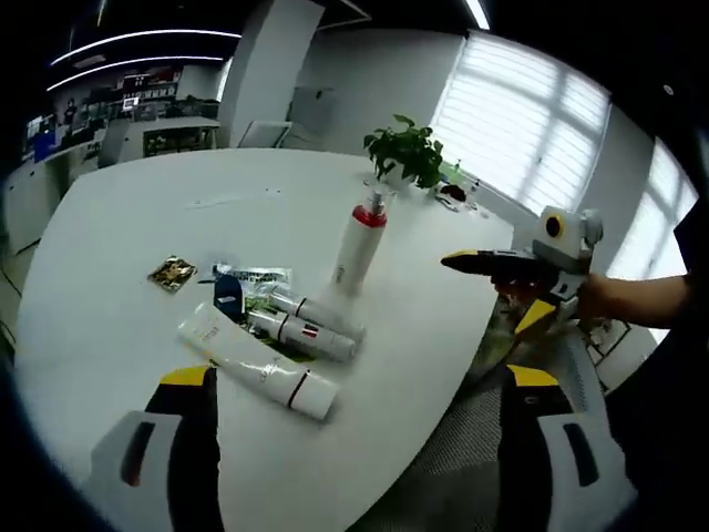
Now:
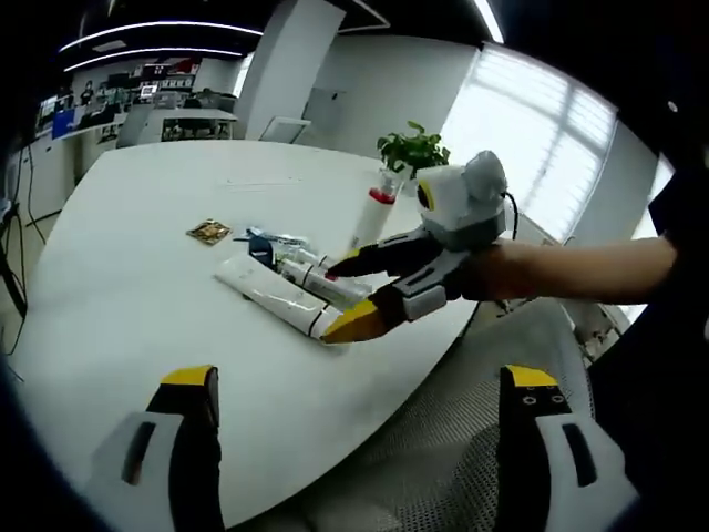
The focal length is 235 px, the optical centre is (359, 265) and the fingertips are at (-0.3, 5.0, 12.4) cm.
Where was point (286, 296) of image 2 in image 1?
[259, 361]
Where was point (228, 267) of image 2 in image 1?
[190, 326]
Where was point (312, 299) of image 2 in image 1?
[290, 364]
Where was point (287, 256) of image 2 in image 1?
[259, 301]
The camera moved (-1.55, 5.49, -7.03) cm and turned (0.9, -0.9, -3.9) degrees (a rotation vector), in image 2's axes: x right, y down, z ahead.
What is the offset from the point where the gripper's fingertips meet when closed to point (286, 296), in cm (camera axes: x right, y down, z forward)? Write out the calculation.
Same point in image 1: (259, 361)
Lens distortion: too large to triangulate
Estimated depth ≈ 26.4 cm
Right of the camera ≈ -8.6 cm
Down from the camera ≈ 3.7 cm
From the fingertips = (right, down, depth) − fingertips = (-8.6, 3.7, 26.4) − (-0.3, 5.0, 12.4) = (-8.3, -1.3, 14.0) cm
Between the fingers? no
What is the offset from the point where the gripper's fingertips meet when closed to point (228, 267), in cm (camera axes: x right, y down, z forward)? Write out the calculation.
Same point in image 1: (190, 326)
Lens distortion: too large to triangulate
Estimated depth ≈ 28.6 cm
Right of the camera ≈ -18.0 cm
Down from the camera ≈ 0.3 cm
From the fingertips = (right, down, depth) − fingertips = (-18.0, 0.3, 28.6) − (-0.3, 5.0, 12.4) = (-17.7, -4.7, 16.2) cm
Between the fingers? no
